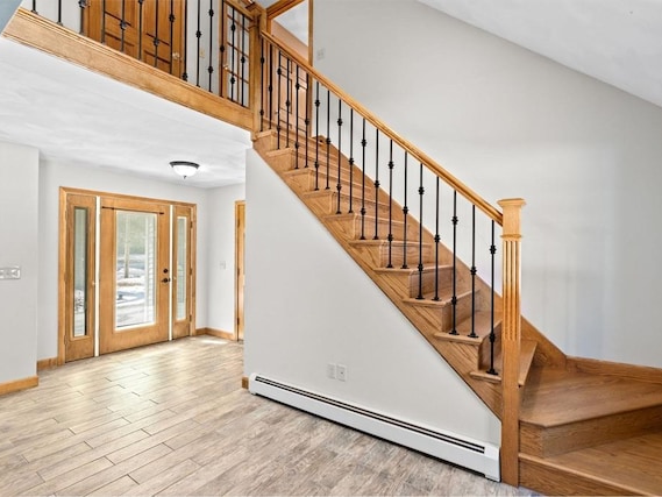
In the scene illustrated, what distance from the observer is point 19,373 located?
3.36 m

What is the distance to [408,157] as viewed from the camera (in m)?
3.47

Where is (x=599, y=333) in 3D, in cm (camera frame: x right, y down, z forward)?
(201, 63, 264)

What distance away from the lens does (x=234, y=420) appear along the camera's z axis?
2.73 metres

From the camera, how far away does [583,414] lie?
201 cm

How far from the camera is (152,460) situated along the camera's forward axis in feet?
7.27

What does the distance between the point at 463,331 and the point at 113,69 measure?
2.83 metres

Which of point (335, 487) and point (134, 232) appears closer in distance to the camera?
point (335, 487)

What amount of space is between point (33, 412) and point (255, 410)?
175 centimetres

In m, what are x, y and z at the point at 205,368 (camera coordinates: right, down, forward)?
(-1.38, 1.31, 3.93)

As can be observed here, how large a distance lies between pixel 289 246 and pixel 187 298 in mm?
3002

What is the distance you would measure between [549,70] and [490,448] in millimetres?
2793

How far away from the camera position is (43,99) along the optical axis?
2.48 metres

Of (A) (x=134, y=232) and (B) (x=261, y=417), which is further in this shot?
(A) (x=134, y=232)

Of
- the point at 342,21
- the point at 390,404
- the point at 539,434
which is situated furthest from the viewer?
the point at 342,21

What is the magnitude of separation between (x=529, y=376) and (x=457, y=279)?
0.95m

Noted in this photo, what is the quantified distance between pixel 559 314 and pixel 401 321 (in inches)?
53.2

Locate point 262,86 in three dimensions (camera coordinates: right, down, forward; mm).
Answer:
(-621, -1463, 3238)

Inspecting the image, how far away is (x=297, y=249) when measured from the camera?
9.89 feet

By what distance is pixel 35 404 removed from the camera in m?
3.02

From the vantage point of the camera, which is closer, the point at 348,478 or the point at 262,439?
the point at 348,478

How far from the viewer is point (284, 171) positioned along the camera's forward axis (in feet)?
10.2

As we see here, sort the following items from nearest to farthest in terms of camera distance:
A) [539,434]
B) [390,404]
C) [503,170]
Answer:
[539,434] < [390,404] < [503,170]
